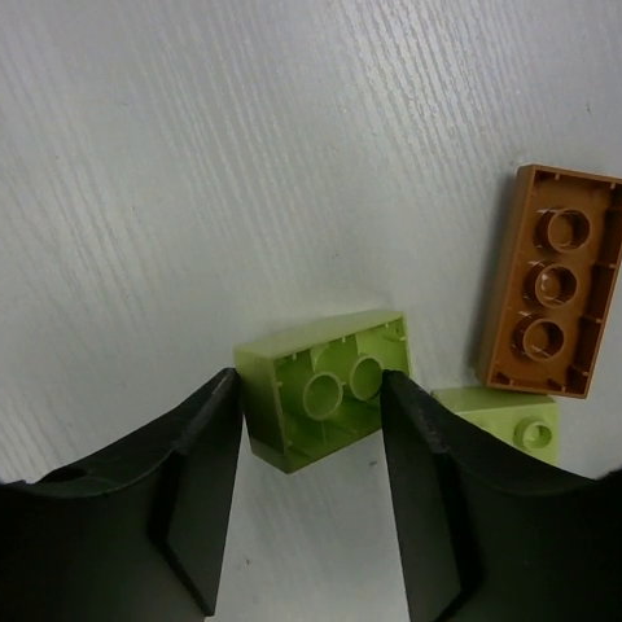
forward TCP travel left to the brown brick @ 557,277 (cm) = 2.2
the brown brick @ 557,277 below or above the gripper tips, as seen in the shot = above
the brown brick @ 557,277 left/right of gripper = right
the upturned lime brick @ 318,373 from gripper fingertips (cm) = 2.0
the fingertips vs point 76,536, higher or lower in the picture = higher
